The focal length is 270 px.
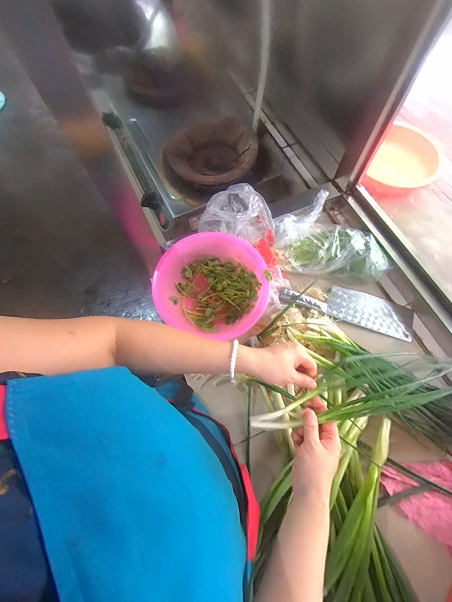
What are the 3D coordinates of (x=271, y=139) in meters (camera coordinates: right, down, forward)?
(0.142, -0.504, 0.835)

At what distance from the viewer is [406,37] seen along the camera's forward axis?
1.360ft

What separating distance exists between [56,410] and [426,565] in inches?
25.23

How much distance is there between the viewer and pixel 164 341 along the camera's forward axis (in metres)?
0.345

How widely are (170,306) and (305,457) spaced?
1.274ft

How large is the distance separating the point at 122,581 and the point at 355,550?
0.433 meters

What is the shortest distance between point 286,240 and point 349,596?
2.066ft

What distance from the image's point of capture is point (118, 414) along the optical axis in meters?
0.229

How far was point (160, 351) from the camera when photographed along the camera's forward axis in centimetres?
34.4

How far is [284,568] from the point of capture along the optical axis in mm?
297

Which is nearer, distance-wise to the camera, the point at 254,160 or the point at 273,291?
the point at 273,291

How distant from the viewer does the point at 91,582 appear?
0.147m

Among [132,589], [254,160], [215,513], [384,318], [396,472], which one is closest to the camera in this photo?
[132,589]

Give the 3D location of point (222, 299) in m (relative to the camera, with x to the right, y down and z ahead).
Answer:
(-0.007, -0.004, 0.619)

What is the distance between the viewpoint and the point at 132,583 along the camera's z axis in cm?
15.8

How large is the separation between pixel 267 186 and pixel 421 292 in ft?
1.555

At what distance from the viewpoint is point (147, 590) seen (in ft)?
0.526

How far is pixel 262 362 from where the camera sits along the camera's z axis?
1.238 feet

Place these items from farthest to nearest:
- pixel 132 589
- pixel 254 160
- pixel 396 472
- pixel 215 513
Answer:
pixel 254 160 > pixel 396 472 > pixel 215 513 > pixel 132 589

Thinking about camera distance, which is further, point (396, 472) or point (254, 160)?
point (254, 160)

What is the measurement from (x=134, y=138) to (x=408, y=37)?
852mm

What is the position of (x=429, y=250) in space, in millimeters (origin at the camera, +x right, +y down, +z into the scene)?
(1387, -343, 1829)
